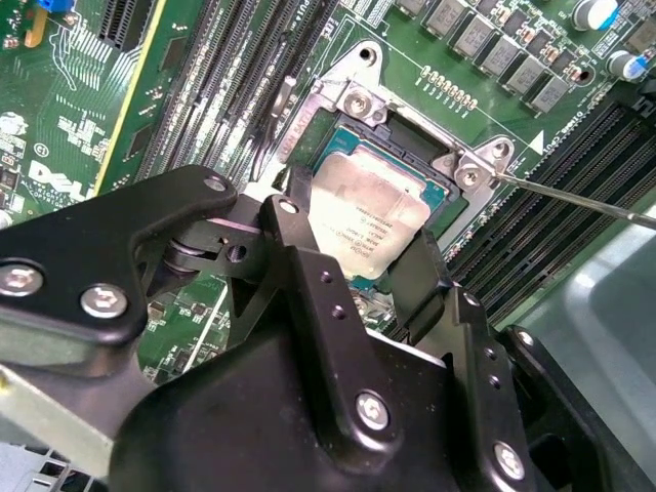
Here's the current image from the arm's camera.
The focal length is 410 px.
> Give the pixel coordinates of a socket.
410,132
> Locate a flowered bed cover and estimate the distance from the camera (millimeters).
not in this picture
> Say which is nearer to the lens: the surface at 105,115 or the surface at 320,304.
the surface at 320,304
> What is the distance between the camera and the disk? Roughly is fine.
not visible
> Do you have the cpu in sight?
yes
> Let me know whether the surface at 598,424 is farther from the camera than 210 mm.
no
